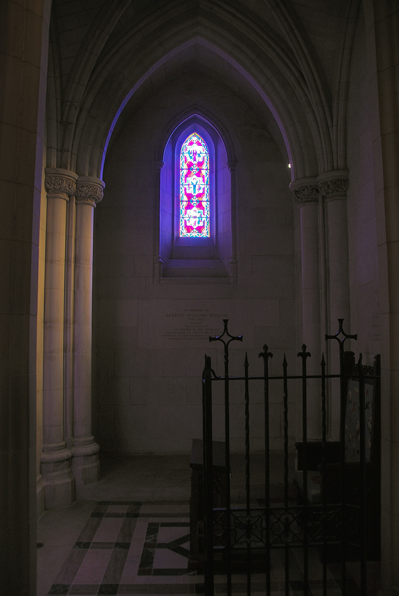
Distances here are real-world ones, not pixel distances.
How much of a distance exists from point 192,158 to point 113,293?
261 centimetres

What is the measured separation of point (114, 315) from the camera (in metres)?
6.59

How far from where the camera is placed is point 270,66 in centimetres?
558

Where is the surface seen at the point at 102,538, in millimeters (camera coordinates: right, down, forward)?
(-860, 2132, 3947)

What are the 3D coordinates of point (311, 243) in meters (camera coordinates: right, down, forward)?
(1.38, -0.67, 5.46)

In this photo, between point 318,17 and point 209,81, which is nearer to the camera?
point 318,17

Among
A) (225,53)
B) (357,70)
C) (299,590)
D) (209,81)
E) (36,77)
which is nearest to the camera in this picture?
(36,77)

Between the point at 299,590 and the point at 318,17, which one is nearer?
the point at 299,590

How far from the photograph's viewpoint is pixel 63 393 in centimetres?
518

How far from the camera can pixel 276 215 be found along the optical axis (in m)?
6.82

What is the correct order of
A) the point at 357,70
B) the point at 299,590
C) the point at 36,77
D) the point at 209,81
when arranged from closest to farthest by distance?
the point at 36,77
the point at 299,590
the point at 357,70
the point at 209,81

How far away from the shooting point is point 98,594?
120 inches

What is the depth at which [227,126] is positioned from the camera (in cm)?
695

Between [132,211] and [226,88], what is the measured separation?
245cm

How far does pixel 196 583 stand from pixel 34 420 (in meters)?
1.81

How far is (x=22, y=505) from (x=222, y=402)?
175 inches

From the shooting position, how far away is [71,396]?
524cm

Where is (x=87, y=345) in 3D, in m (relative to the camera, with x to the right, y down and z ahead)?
(-1.35, 0.57, 5.36)

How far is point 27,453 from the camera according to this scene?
92.5 inches

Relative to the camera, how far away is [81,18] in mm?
4934

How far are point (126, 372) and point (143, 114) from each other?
3983 millimetres

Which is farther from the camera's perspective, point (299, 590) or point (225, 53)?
point (225, 53)

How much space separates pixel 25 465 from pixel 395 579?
206cm
